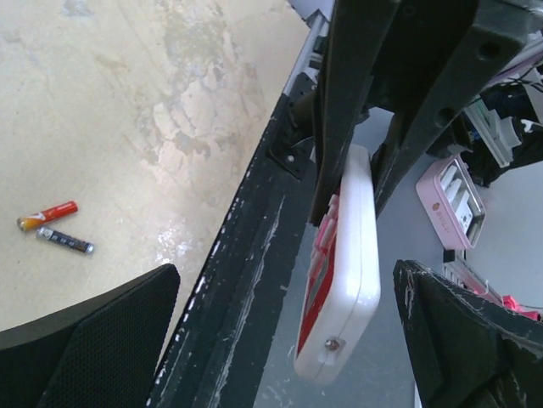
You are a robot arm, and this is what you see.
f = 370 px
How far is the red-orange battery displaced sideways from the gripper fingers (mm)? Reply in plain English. For the red-orange battery: 215 millimetres to the left.
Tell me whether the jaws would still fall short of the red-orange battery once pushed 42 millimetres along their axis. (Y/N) Y
